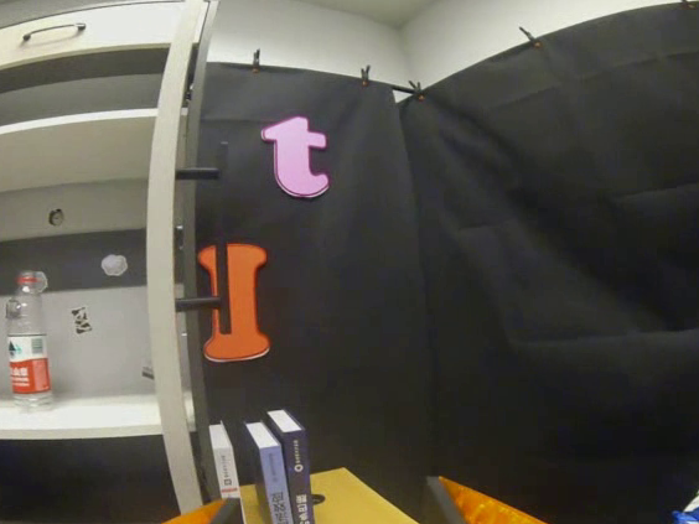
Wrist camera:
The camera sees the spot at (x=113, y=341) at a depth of 23.9 inches.
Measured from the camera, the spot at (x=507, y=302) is 38.9 inches away.
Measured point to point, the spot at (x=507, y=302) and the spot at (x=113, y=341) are 36.4 inches apart.
